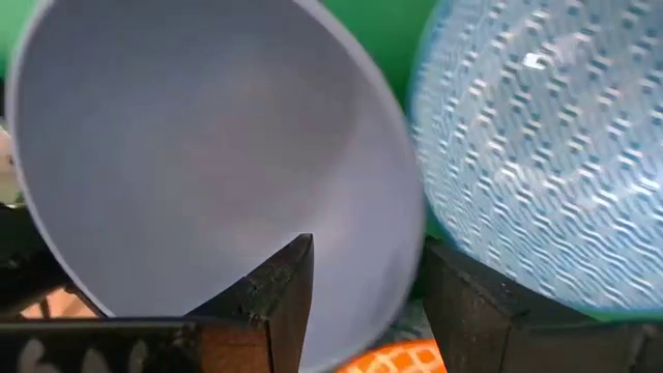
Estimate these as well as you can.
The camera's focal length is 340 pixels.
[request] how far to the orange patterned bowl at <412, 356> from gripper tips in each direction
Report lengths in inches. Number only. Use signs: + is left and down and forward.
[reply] -0.9, +2.3, +0.4
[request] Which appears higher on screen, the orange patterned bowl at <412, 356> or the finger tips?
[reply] the finger tips
